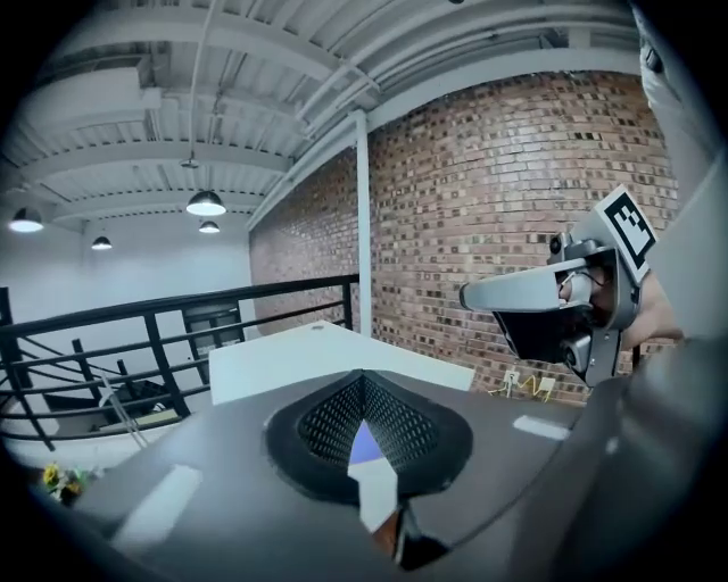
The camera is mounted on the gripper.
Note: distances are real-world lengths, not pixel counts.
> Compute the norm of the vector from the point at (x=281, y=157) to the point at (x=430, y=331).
The estimated distance from the point at (x=430, y=331) to the point at (x=281, y=157) is 129 inches.
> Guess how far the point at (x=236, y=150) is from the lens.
Along the camera's viewing axis, the point at (x=236, y=150) is 69 inches out.
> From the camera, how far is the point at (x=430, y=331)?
Relative to the camera, the point at (x=430, y=331) sits at a depth of 48 inches.
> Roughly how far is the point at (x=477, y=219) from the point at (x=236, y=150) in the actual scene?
Taking depth into account, the point at (x=477, y=219) and the point at (x=236, y=150) are 123 inches apart.
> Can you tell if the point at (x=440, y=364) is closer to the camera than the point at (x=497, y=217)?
yes
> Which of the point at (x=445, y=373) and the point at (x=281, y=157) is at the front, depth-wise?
Of the two, the point at (x=445, y=373) and the point at (x=281, y=157), the one nearest the camera is the point at (x=445, y=373).
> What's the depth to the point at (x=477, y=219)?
The z-distance from the camera to the point at (x=477, y=219) is 35 inches.
